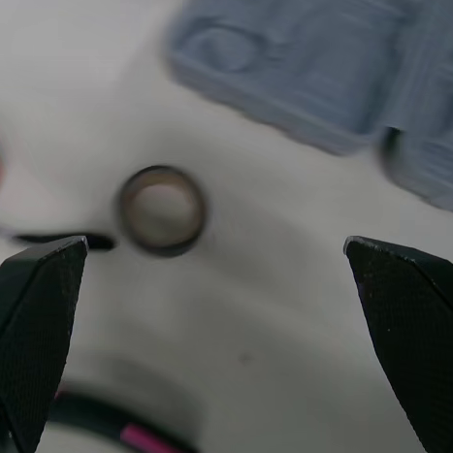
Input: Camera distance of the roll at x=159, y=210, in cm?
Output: Approximately 17.3 centimeters
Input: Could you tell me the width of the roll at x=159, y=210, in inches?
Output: Approximately 1.7 inches
